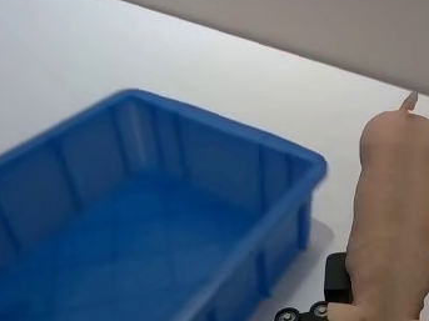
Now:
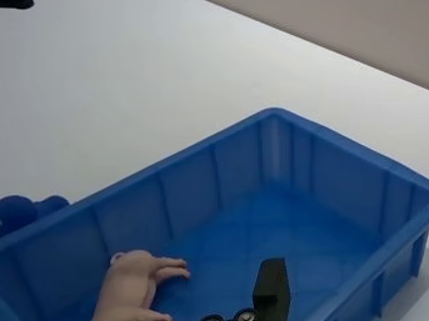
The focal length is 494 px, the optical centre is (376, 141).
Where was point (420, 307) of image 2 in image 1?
[311, 280]
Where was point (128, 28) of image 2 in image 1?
out of view
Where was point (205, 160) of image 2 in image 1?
[48, 154]
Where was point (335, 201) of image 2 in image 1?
[212, 183]
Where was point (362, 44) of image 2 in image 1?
[233, 14]
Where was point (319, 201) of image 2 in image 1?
[195, 185]
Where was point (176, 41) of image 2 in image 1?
[13, 25]
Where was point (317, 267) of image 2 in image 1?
[196, 256]
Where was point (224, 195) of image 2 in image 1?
[80, 191]
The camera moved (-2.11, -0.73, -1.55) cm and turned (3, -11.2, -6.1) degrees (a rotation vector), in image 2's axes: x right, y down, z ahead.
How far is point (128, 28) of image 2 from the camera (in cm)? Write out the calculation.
In image 1: out of view, so can't triangulate
Estimated depth ≈ 70.0 cm
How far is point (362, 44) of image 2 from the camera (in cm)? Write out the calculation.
In image 1: (233, 14)
Lens distortion: small
With the camera's turn undone = (233, 14) rotated by (-3, 11.2, 6.1) degrees = (346, 36)
Shift in x = 346 - 362 = -16 px
Pixels from centre = 346 - 376 = -30 px
Depth = (focal length × move right - pixels from centre × move ahead) / shift = (494 × (-2.11) - (-30) × (-1.55)) / (-16) = (-1042.34 - 46.5) / (-16) = -1088.84 / (-16) = 68.1 cm
